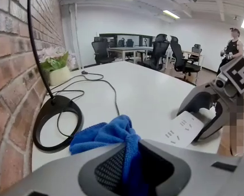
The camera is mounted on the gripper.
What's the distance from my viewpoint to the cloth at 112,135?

11.7 cm

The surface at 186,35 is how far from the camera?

310.1 cm

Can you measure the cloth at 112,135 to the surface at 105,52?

303.3 cm

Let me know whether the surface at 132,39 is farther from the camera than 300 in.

no

